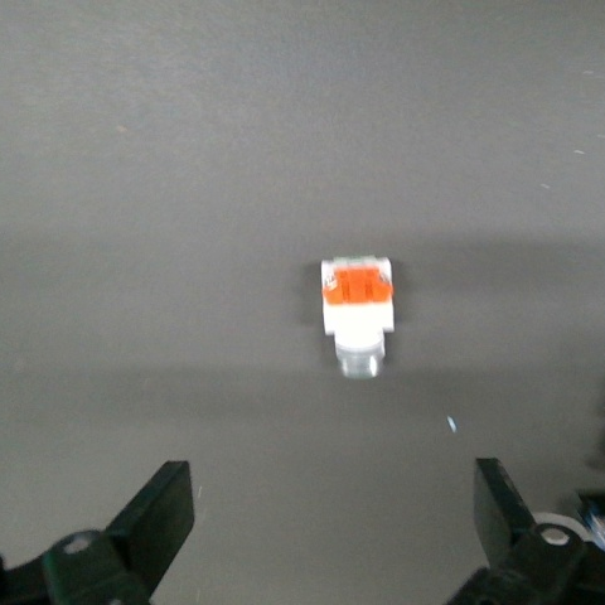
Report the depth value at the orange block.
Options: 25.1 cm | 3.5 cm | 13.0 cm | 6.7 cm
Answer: 25.1 cm
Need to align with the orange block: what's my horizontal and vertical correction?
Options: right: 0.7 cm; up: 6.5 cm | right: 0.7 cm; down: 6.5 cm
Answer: right: 0.7 cm; up: 6.5 cm
